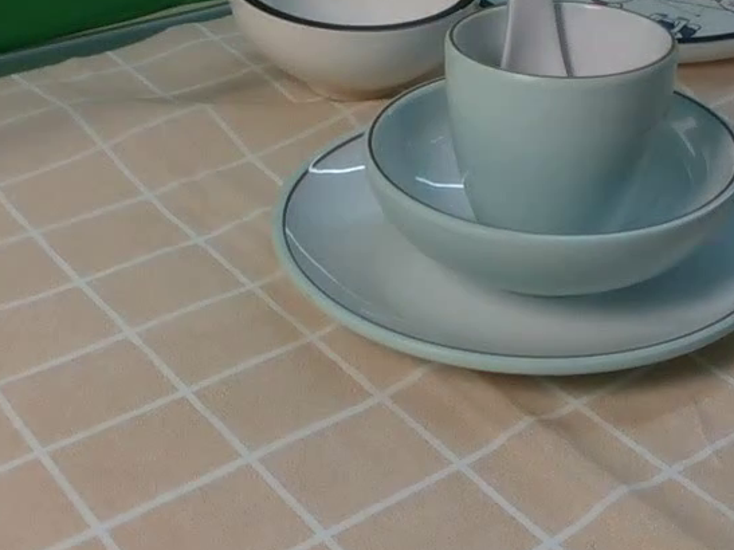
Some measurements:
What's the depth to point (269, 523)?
33.3 centimetres
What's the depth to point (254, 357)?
39.5 centimetres
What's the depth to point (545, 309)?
40.6 centimetres
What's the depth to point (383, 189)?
38.7 centimetres
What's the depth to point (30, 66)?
59.3 centimetres
